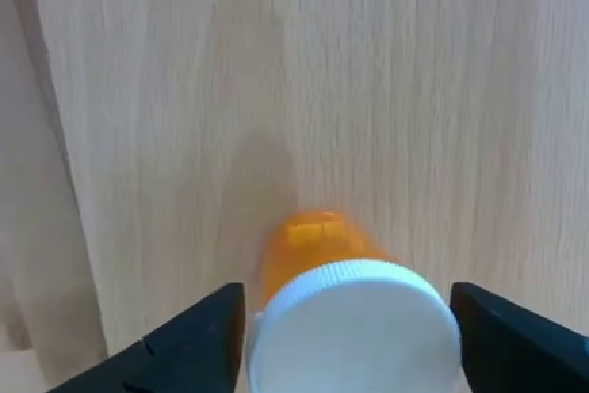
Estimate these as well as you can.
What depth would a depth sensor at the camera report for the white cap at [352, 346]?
0.086 meters
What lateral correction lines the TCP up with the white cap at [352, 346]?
left: 0.004 meters
